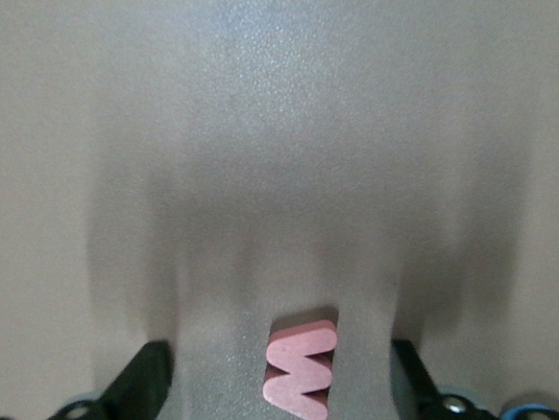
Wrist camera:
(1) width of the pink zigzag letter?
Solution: 0.9 in
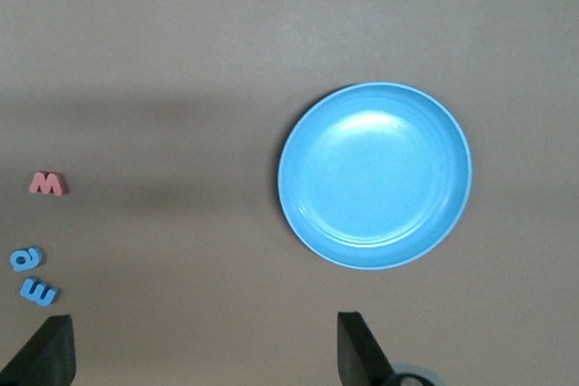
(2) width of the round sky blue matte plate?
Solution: 7.8 in
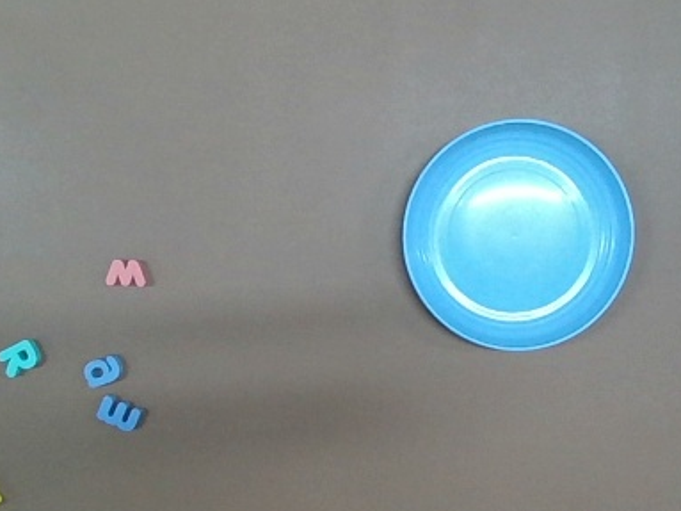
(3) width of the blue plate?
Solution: 7.8 in
